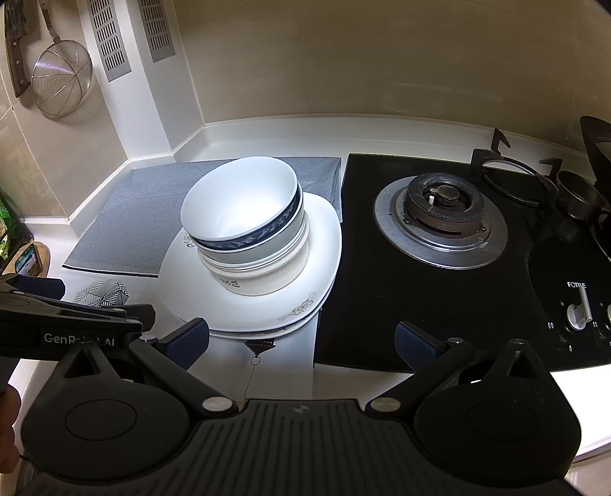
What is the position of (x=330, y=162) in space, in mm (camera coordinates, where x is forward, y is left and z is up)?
(515, -56, 179)

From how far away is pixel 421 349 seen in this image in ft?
0.354

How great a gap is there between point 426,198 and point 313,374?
0.301 meters

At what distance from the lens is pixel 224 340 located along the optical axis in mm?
314

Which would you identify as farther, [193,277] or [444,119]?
[444,119]

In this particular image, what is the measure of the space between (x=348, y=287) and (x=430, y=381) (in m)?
0.280

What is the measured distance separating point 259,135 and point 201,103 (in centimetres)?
18.2

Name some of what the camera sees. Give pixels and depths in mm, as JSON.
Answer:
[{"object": "black hob", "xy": [439, 214], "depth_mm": 357}]

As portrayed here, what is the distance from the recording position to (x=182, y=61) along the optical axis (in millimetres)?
524

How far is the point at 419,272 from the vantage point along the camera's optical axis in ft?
1.134

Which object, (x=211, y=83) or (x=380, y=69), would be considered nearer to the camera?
(x=380, y=69)

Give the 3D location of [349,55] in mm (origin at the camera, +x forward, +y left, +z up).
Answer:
(484, -100, 421)

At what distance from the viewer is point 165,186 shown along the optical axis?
0.548 metres

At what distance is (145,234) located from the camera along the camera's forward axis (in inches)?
17.78

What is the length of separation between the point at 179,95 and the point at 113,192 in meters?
0.274

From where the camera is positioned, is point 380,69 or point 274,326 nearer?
point 274,326

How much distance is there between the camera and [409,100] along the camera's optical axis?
0.527m

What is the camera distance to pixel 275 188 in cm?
30.0
